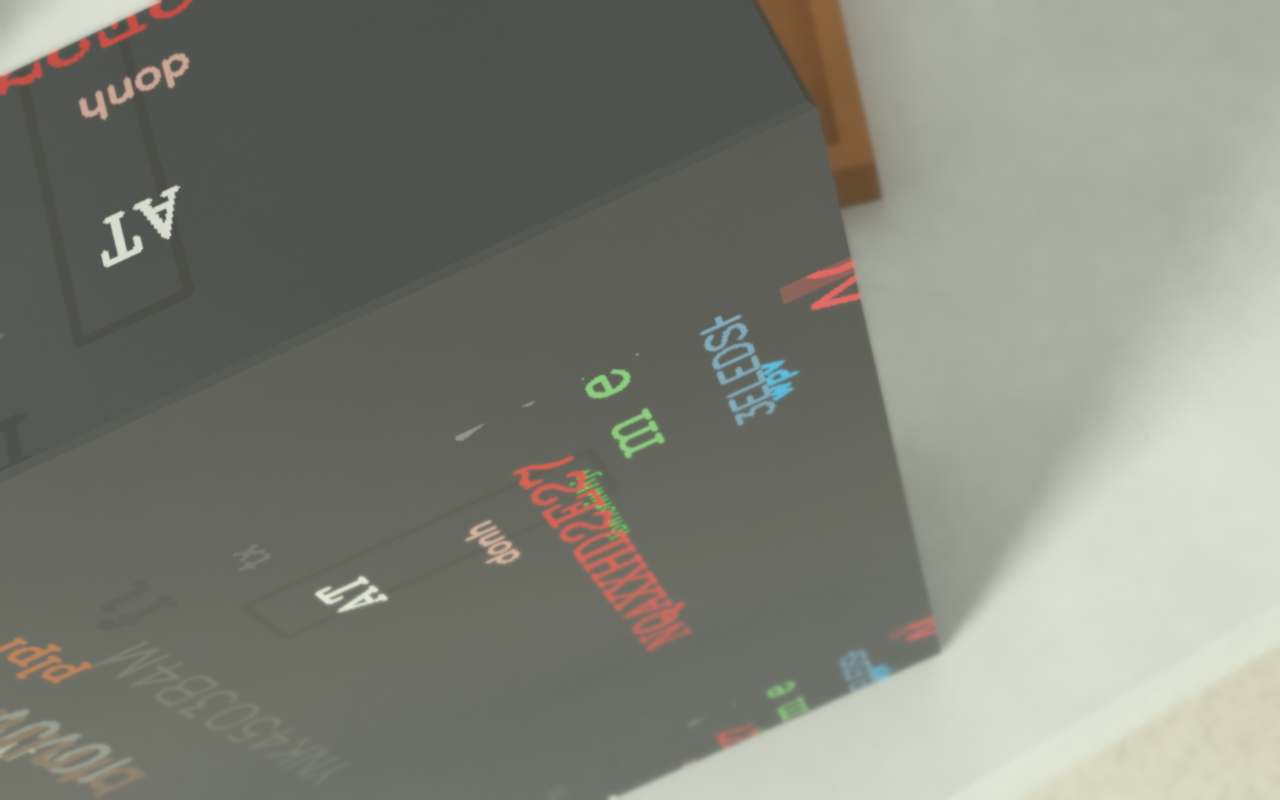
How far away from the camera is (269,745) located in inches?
10.35

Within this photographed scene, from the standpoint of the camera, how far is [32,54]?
506mm

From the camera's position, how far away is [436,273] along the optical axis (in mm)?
175

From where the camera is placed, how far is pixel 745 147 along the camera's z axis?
175 mm

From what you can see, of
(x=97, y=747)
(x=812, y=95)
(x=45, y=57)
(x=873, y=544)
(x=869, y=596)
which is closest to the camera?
(x=45, y=57)

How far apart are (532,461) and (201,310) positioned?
53 millimetres

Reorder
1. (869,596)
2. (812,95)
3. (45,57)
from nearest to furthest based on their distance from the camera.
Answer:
(45,57), (869,596), (812,95)

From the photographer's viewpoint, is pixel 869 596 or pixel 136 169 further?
pixel 869 596

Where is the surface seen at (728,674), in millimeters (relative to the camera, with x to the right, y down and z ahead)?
(18, 55, 313)

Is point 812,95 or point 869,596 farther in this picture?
point 812,95

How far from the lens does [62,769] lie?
0.243 m

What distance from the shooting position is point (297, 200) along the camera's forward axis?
0.184 metres

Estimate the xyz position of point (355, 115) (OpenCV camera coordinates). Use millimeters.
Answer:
(-34, -34, 188)

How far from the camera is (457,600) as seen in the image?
243mm

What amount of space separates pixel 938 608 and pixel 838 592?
0.220 feet

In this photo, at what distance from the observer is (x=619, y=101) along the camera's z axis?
7.06 inches

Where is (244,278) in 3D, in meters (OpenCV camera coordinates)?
(-0.045, -0.014, 0.181)

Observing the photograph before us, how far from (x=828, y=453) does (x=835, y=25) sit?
0.651 ft

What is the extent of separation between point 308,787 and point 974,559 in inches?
6.26

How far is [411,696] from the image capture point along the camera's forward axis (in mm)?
267

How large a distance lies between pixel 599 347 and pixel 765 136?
0.124ft

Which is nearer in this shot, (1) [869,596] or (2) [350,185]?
(2) [350,185]

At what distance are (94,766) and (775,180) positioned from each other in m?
0.145
